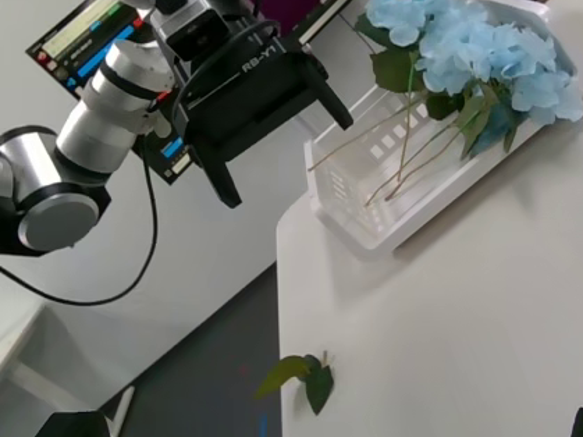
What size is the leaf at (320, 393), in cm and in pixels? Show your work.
True span ≈ 4.4 cm
Opposite edges: (318, 370), (322, 410)
Span in pixels = √((322 − 318)² + (410 − 370)²) = 40 px
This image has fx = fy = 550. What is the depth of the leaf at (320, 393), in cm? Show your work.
Depth = focal length × true span ÷ span in pixels = 550 × 4.4 ÷ 40 = 60.5 cm
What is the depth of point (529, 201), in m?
0.586
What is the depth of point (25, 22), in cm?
232.4
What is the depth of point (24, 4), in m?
2.298
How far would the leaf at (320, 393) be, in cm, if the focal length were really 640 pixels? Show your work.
Depth = focal length × true span ÷ span in pixels = 640 × 4.4 ÷ 40 = 70.4 cm
